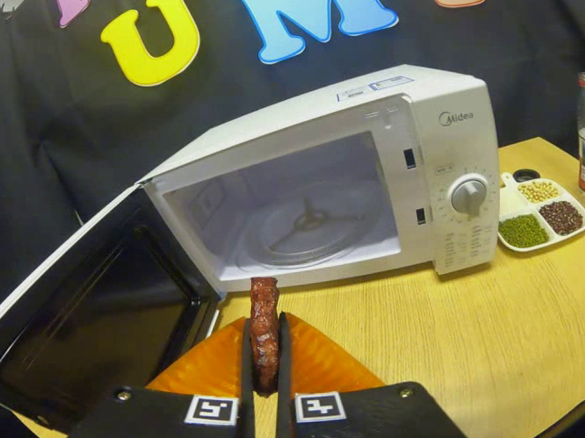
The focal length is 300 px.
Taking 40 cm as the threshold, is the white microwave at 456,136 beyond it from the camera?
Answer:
Nope
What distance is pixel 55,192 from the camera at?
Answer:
79.4 cm
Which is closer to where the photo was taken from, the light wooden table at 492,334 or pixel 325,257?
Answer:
The light wooden table at 492,334
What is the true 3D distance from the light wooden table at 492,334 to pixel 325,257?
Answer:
23.9 cm
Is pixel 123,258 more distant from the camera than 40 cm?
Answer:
Nope
